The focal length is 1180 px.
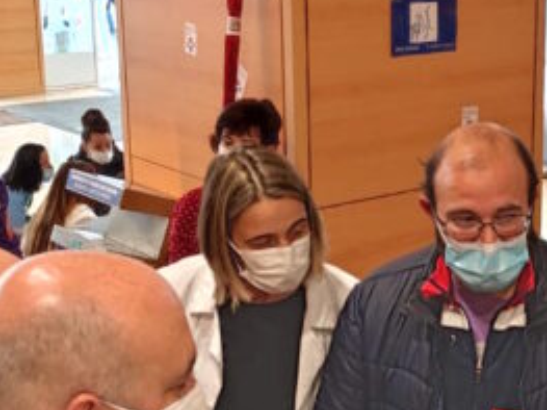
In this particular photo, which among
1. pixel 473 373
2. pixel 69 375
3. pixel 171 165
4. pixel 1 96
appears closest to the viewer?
pixel 69 375

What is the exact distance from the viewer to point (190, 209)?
361cm

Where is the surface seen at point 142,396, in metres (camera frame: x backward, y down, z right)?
(-1.61, 0.26, -0.18)

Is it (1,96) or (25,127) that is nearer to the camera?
(25,127)

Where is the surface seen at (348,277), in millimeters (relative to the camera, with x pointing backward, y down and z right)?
(-2863, 177, 182)

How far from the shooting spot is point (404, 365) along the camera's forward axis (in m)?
2.43

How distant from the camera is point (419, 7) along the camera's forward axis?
16.9 feet

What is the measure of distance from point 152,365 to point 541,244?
1.13 meters

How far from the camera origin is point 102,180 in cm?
434

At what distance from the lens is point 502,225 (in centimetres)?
238

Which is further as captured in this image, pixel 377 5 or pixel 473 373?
pixel 377 5

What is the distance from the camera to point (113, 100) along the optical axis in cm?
1536

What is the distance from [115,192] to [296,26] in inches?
42.5

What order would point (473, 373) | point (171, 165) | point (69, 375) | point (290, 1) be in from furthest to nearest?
point (171, 165)
point (290, 1)
point (473, 373)
point (69, 375)

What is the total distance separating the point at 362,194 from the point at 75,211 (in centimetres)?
126

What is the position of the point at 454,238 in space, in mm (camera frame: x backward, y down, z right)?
(-2399, 67, 371)

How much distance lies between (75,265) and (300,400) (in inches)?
45.3

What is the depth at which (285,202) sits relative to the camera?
2.66m

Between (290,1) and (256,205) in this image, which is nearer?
(256,205)

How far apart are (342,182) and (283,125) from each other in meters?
0.36

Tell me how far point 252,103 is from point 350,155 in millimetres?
937

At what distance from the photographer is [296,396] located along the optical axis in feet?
8.81

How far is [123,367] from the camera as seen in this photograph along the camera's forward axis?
1.59 metres
